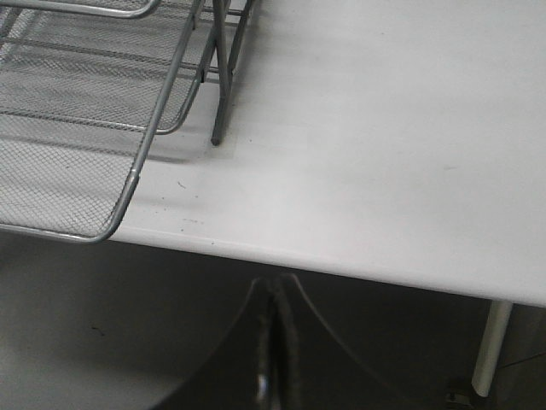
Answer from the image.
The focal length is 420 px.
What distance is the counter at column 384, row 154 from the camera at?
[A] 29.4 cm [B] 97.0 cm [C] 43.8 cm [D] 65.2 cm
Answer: C
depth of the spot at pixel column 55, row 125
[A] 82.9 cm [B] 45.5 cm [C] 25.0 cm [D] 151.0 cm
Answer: B
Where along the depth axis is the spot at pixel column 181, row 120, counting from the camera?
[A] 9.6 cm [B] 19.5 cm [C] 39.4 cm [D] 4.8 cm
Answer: C
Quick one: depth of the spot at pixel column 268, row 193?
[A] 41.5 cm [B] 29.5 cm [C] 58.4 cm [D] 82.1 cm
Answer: A
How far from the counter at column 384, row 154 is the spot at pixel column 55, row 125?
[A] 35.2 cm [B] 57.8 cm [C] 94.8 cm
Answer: A
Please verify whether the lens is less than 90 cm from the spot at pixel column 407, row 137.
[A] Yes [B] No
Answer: A
